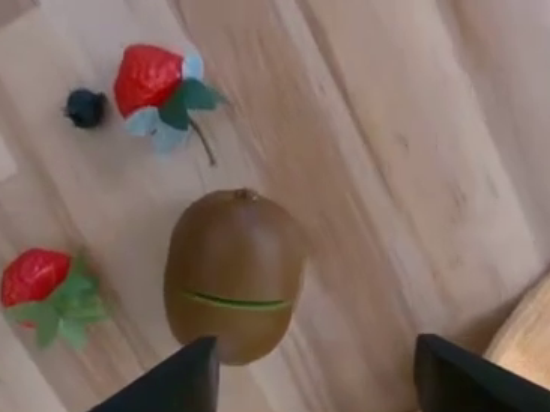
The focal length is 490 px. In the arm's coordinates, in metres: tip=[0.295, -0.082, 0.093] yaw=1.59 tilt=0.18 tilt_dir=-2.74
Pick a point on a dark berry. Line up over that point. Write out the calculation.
Dark berry: at (84, 107)
Spot straight below the gripper: (316, 270)
Offset right in the image ≈ -0.090 m
Offset up in the image ≈ 0.067 m
Image right, in the arm's axes = (cos(yaw), sin(yaw)) = (cos(1.59), sin(1.59)) = (-0.019, 1.000)
Image up, in the arm's axes = (-sin(yaw), cos(yaw)) = (-1.000, -0.019)
Move = offset right * image right + offset up * image up = -0.090 * (-0.019, 1.000) + 0.067 * (-1.000, -0.019) = (-0.065, -0.091) m
Goal = tip + move = (0.295, -0.082) + (-0.065, -0.091) = (0.230, -0.173) m
Distance to move = sqrt((-0.065)^2 + (-0.091)^2) = 0.112 m
Lined up to begin with (within 0.02 m)? 0.112 >= 0.02, so no
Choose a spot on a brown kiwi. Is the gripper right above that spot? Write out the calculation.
Brown kiwi: at (235, 277)
Spot straight below the gripper: (316, 270)
Offset right in the image ≈ -0.028 m
Offset up in the image ≈ 0.007 m
Image right, in the arm's axes = (cos(yaw), sin(yaw)) = (cos(1.59), sin(1.59)) = (-0.019, 1.000)
Image up, in the arm's axes = (-sin(yaw), cos(yaw)) = (-1.000, -0.019)
Move = offset right * image right + offset up * image up = -0.028 * (-0.019, 1.000) + 0.007 * (-1.000, -0.019) = (-0.006, -0.028) m
Goal = tip + move = (0.295, -0.082) + (-0.006, -0.028) = (0.289, -0.110) m
Distance to move = sqrt((-0.006)^2 + (-0.028)^2) = 0.029 m
Lined up (within 0.02 m)? 0.029 >= 0.02, so no
